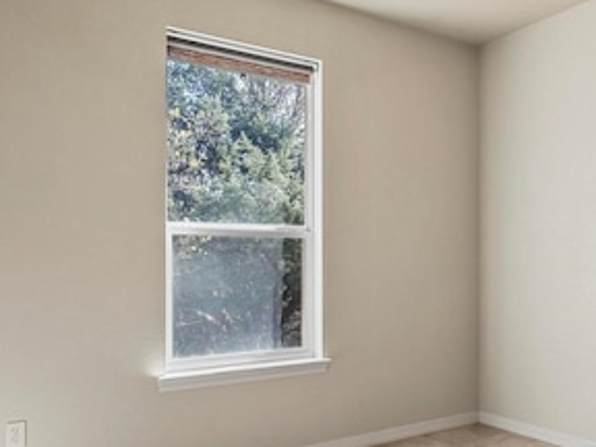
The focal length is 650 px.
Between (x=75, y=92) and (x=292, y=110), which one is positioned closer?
(x=75, y=92)

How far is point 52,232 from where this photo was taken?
9.84ft

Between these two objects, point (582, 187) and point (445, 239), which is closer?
point (582, 187)

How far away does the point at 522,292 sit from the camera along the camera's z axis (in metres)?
3.77

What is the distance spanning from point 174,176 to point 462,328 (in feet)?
6.50

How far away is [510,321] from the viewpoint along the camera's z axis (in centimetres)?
386

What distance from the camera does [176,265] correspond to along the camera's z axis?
3.30 metres

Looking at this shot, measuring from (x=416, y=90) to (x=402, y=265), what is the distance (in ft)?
3.53

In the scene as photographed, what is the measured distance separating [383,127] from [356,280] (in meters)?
0.91

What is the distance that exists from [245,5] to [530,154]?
1.78 m

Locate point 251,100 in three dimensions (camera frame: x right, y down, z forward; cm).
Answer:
(-21, -64, 354)

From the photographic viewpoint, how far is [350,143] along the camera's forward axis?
371 cm

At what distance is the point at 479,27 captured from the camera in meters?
3.87

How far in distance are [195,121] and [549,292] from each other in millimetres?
2133

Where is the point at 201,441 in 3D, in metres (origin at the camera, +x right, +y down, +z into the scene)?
(-0.44, 1.06, 3.26)

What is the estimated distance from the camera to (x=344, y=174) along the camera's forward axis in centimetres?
368

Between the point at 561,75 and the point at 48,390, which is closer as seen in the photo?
the point at 48,390

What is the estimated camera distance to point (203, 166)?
3394 mm

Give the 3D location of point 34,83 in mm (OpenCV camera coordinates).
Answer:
(-1041, -566, 3004)

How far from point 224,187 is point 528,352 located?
6.54ft

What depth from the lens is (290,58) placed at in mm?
3604
